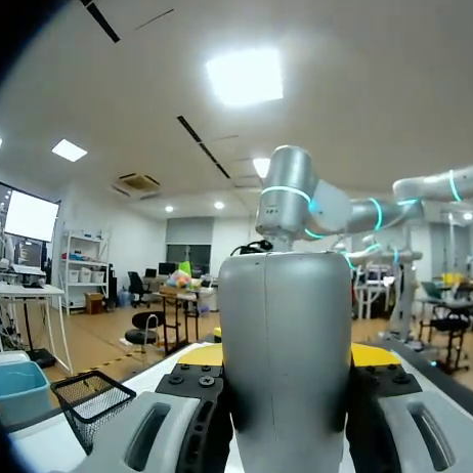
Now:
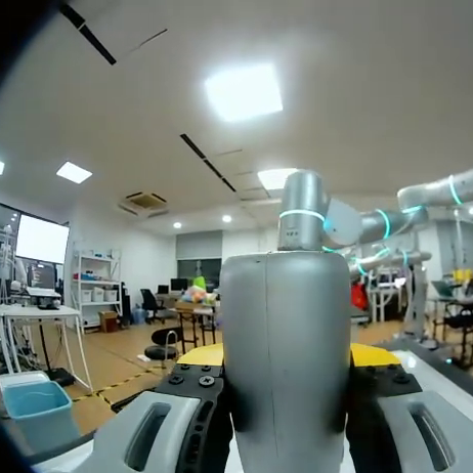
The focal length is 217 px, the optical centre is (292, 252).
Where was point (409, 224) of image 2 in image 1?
[402, 217]
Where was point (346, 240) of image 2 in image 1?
[333, 225]
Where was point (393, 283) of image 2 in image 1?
[382, 281]
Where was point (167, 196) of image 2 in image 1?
[160, 178]
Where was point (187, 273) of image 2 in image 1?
[176, 258]
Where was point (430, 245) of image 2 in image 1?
[422, 245]
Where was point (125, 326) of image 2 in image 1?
[110, 308]
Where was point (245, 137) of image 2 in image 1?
[242, 123]
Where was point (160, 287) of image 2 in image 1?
[147, 270]
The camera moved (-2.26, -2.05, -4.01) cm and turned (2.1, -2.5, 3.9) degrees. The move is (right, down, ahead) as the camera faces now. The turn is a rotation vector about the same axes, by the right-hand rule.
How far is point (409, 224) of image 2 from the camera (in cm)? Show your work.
In image 1: (402, 217)
Lens distortion: too large to triangulate
Depth ≈ 68.6 cm
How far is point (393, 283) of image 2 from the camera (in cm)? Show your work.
In image 1: (382, 281)
Lens distortion: too large to triangulate
Depth ≈ 457.0 cm
